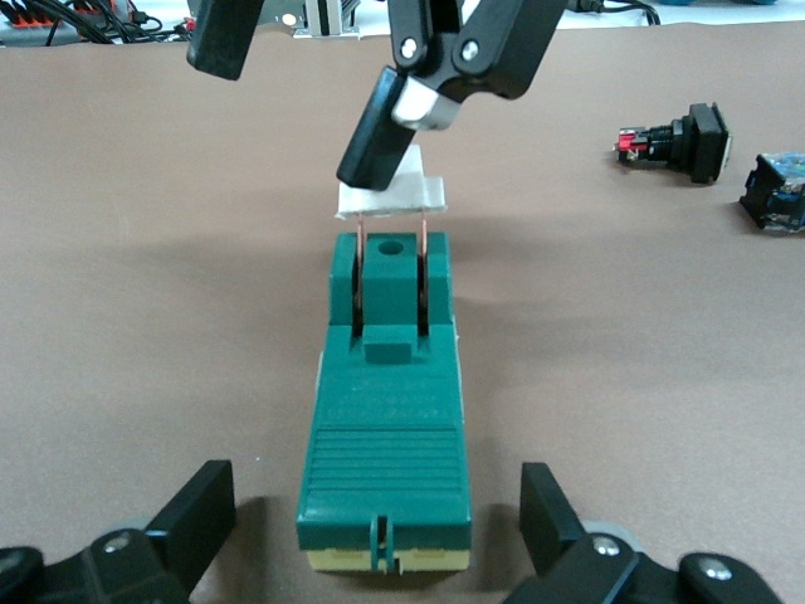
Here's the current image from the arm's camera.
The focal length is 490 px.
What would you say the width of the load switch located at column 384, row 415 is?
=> 42 mm
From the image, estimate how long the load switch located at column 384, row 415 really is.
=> 109 mm
